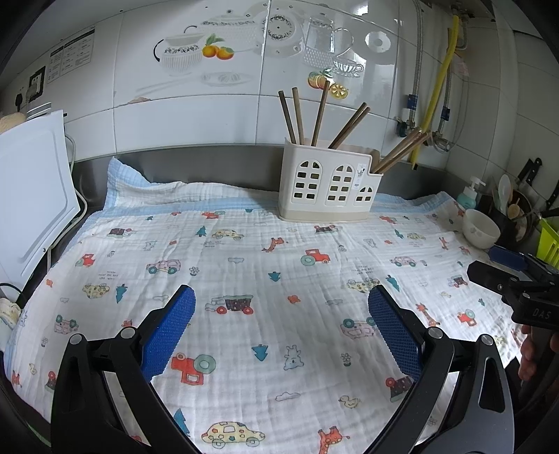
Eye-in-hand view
Prompt: What's the range from the camera to the cream plastic utensil holder at [326, 188]?
a. 36.9 cm
b. 23.5 cm
c. 58.2 cm
Response: a. 36.9 cm

Prompt: depth of the white cartoon-print cloth at [245, 265]
a. 13.0 cm
b. 8.7 cm
c. 19.4 cm
d. 29.0 cm
Response: d. 29.0 cm

Prompt: What's the camera's distance to point [189, 264]?
a. 47.3 cm
b. 80.6 cm
c. 27.8 cm
d. 137.4 cm
Response: c. 27.8 cm

